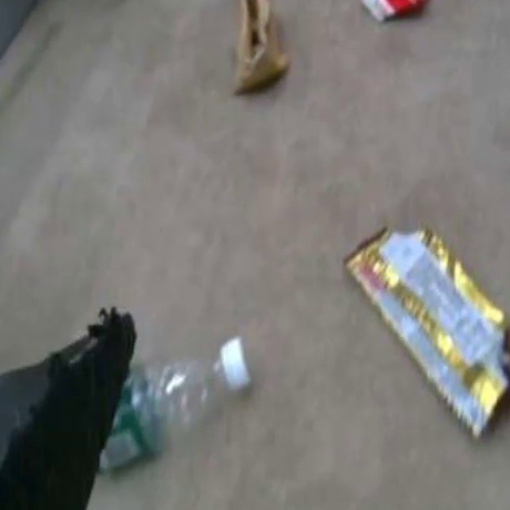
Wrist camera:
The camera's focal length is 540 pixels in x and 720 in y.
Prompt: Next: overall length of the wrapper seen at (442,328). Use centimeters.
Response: 17.8

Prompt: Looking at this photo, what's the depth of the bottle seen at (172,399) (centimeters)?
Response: 44.9

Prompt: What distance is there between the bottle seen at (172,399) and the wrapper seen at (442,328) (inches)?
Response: 8.9

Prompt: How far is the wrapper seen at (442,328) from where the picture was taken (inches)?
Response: 17.2

